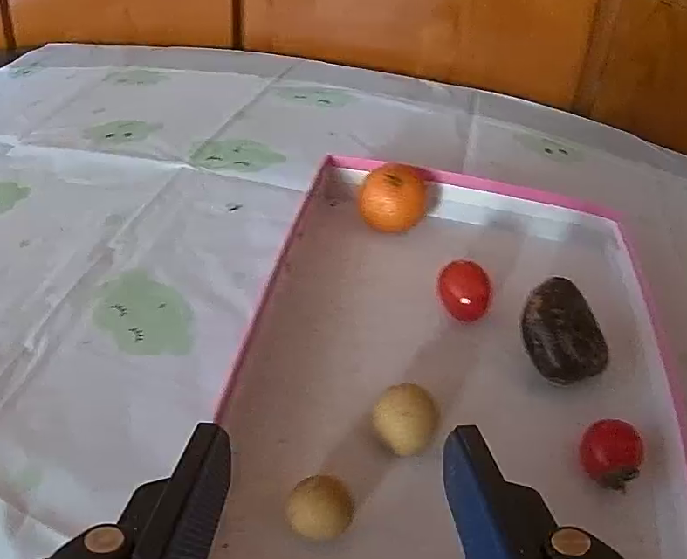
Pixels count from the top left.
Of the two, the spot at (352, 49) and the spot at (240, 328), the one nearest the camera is the spot at (240, 328).
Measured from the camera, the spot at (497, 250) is 306 millimetres away.
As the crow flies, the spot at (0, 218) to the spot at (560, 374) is 351 millimetres.
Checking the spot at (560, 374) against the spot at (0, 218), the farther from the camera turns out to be the spot at (0, 218).
